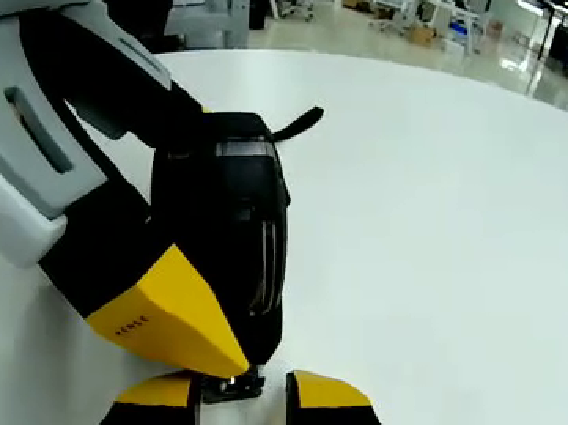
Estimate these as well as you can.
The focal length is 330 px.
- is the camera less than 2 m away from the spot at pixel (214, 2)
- Yes
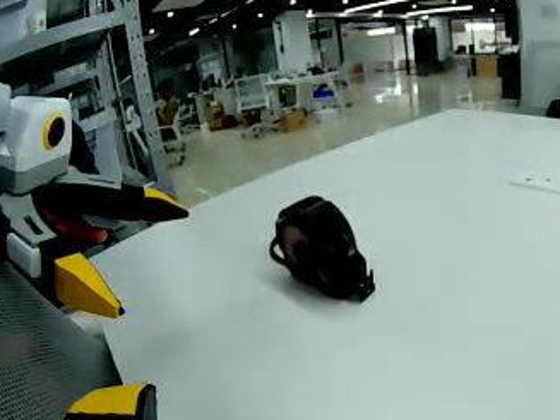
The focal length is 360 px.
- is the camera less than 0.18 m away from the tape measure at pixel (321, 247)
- No
